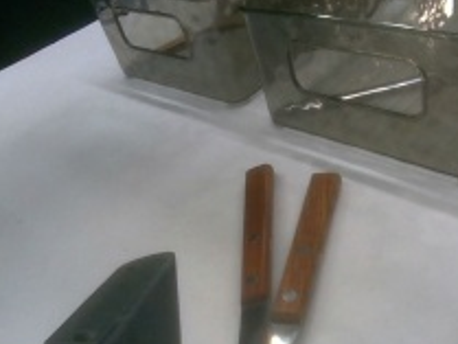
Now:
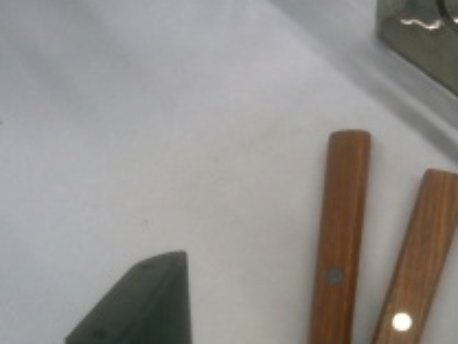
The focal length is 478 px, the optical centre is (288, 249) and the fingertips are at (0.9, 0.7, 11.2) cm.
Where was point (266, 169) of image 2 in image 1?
[206, 205]
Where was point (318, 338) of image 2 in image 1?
[247, 274]
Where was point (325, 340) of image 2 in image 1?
[252, 272]
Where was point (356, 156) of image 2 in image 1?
[262, 177]
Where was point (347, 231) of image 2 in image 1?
[260, 214]
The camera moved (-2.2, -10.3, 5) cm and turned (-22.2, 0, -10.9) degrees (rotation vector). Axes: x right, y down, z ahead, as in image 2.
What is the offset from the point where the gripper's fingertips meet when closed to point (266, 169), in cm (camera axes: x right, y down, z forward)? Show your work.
Same point in image 1: (206, 205)
Lens distortion: small
With the camera's turn undone = (206, 205) rotated by (22.2, 0, 10.9) degrees = (226, -16)
Shift in y = -16 - 169 = -185 px
Pixels from centre = -16 - 249 = -265 px
Depth = (focal length · move down - pixels from centre · move ahead) / shift = (478 · (-10.3) - (-265) · 5) / (-185) = (-4923.4 - (-1325)) / (-185) = -3598.4 / (-185) = 19.5 cm
Right of the camera = (x - centre x) · depth / focal length = (266 - 288) · 19.5 / 478 = -0.9 cm
Down from the camera = (y - centre y) · depth / focal length = (169 - 249) · 19.5 / 478 = -3.3 cm
From the fingertips = (right, down, depth) - fingertips = (-0.9, -3.3, 19.5) - (0.9, 0.7, 11.2) = (-1.8, -4.0, 8.3) cm
Between the fingers? no
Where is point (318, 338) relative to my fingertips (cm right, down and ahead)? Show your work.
Same point in image 1: (247, 274)
Lens distortion: small
With the camera's turn undone = (247, 274) rotated by (22.2, 0, 10.9) degrees = (259, 75)
Shift in y = 75 - 338 = -263 px
Pixels from centre = 75 - 249 = -174 px
Depth = (focal length · move down - pixels from centre · move ahead) / shift = (478 · (-10.3) - (-174) · 5) / (-263) = (-4923.4 - (-870)) / (-263) = -4053.4 / (-263) = 15.4 cm
Right of the camera = (x - centre x) · depth / focal length = (318 - 288) · 15.4 / 478 = 1.0 cm
Down from the camera = (y - centre y) · depth / focal length = (338 - 249) · 15.4 / 478 = 2.9 cm
From the fingertips = (right, down, depth) - fingertips = (1.0, 2.9, 15.4) - (0.9, 0.7, 11.2) = (0.1, 2.2, 4.2) cm
Between the fingers? no
